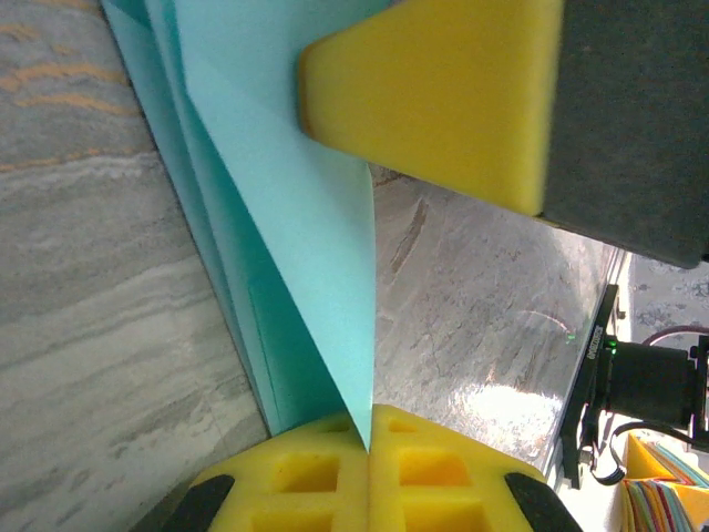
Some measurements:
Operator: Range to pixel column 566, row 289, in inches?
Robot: 11.0 inches
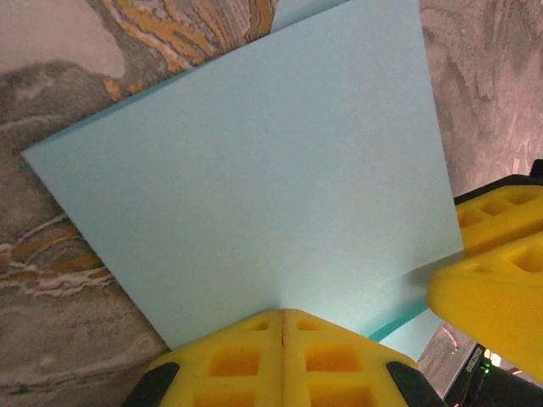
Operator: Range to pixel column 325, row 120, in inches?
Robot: 3.3 inches
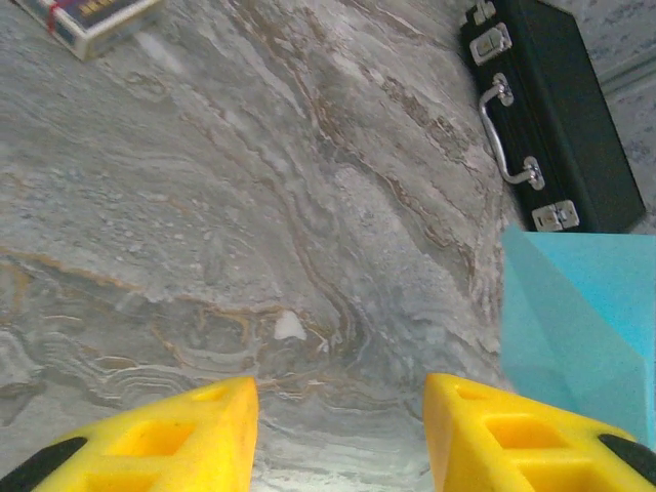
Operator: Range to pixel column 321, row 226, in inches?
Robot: 10.9 inches
